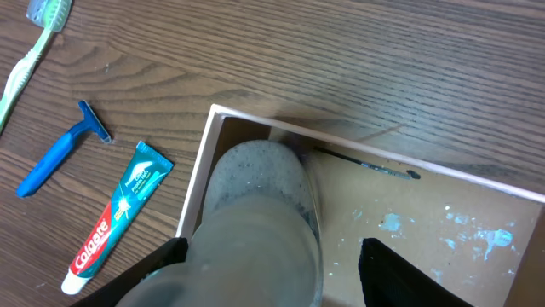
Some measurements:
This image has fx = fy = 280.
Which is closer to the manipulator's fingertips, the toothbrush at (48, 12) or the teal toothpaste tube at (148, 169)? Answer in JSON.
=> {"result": "teal toothpaste tube"}
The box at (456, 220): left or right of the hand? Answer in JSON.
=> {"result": "right"}
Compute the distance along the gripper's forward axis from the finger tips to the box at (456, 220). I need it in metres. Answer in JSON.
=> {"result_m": 0.076}
